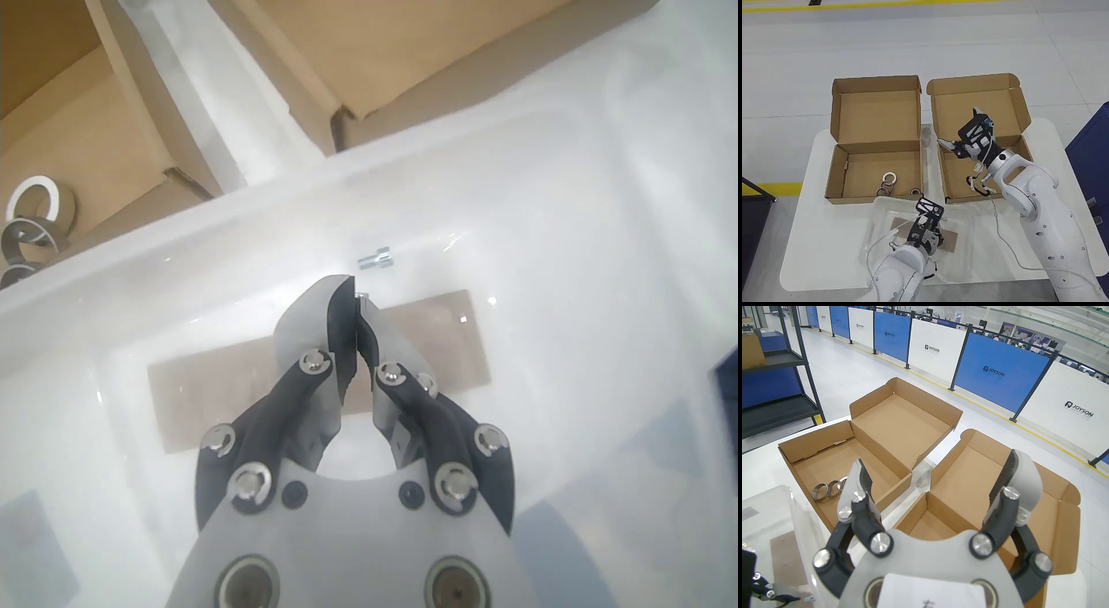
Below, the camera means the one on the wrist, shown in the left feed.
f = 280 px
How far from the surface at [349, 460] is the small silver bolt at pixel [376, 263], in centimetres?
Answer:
12.7cm
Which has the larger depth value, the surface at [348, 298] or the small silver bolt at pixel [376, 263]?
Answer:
The small silver bolt at pixel [376, 263]
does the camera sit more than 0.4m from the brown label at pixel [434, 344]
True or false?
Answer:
False
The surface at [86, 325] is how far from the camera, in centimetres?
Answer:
18.4cm
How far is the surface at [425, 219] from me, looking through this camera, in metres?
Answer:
0.183m
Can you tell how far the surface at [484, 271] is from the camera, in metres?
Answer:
0.179m
